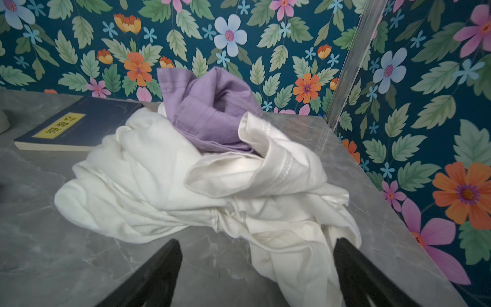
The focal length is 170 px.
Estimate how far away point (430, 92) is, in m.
0.305
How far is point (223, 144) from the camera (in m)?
0.168
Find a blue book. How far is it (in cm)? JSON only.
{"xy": [74, 130], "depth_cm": 33.2}
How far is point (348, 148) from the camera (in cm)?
51.3
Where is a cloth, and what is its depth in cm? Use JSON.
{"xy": [200, 113], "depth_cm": 14.5}
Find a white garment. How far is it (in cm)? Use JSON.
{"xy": [147, 188], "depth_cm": 14.1}
